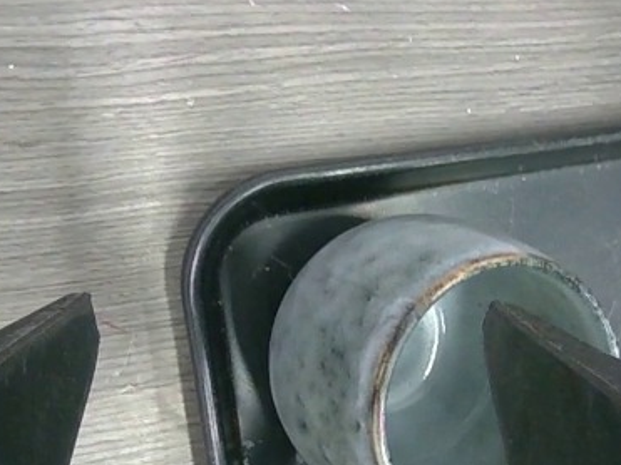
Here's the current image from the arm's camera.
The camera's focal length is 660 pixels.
For alignment with the grey-green cup at (382, 393), what lateral step should the arm take?
[A] 2.3 centimeters to the left
[B] 2.3 centimeters to the right
B
